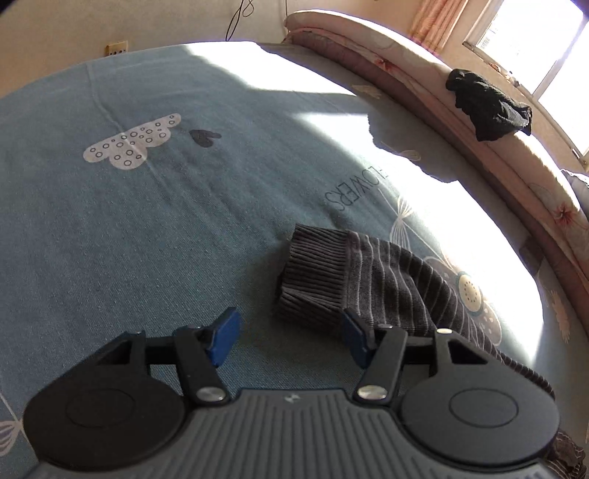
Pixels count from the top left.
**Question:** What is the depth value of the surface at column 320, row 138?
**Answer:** 371 millimetres

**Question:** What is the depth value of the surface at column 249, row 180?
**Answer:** 281 millimetres

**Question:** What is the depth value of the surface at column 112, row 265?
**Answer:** 187 millimetres

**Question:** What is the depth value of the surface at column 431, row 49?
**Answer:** 1412 millimetres

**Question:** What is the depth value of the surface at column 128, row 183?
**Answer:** 234 millimetres

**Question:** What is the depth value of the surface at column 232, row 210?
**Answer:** 253 millimetres

